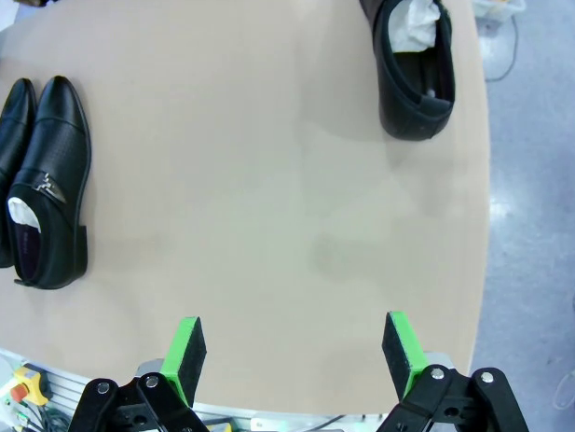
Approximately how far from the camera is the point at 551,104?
3.588 feet

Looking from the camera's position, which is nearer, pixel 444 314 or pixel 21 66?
pixel 444 314

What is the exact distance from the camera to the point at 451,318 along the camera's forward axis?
0.35m

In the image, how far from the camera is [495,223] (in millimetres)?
1165

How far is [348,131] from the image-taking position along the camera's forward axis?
343mm

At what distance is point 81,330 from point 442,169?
1.682 feet

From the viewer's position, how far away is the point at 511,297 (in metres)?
1.17

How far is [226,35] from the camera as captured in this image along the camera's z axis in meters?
0.35

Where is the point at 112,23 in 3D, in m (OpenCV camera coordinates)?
(-0.236, -0.260, 0.363)

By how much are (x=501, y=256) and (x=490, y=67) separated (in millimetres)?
772

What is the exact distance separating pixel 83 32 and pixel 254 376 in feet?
1.70

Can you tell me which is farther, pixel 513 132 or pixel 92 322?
pixel 513 132

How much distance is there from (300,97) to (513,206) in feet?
3.94

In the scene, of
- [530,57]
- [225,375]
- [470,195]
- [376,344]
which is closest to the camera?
[470,195]

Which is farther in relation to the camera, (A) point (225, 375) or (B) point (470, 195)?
(A) point (225, 375)

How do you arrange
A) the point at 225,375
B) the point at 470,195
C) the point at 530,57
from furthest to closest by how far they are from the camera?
the point at 530,57 > the point at 225,375 > the point at 470,195

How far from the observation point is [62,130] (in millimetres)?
341

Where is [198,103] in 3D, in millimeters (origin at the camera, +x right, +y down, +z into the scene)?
(-100, -127, 359)

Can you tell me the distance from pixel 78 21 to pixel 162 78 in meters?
0.20

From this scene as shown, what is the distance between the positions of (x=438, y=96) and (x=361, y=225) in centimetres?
15.3

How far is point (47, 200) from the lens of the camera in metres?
0.31

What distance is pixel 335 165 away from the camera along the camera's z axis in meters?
0.35

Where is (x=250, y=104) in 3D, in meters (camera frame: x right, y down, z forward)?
(-0.040, -0.121, 0.352)
